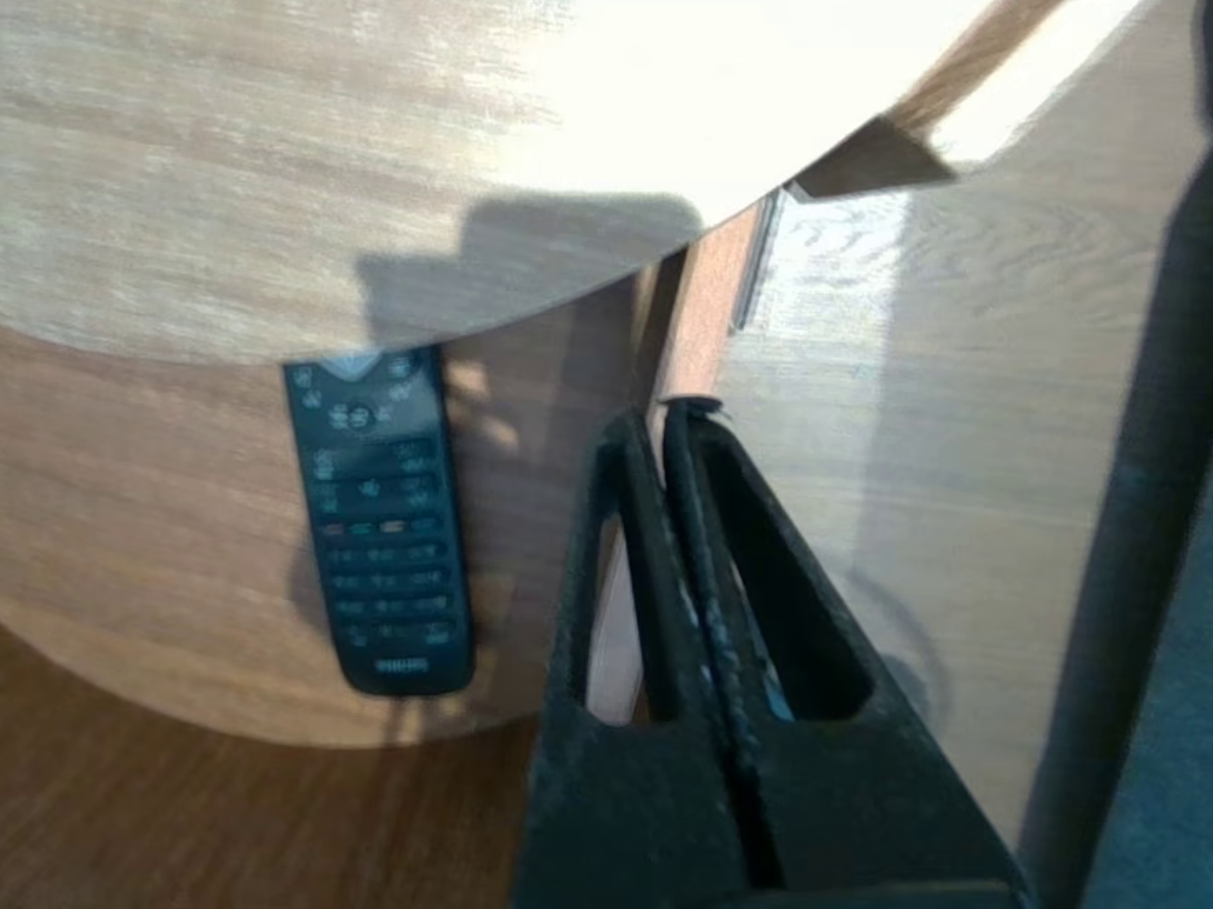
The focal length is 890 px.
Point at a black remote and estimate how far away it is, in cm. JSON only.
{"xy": [366, 396], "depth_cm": 28.3}
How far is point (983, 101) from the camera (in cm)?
16.2
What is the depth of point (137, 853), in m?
0.265
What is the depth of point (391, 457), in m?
0.286
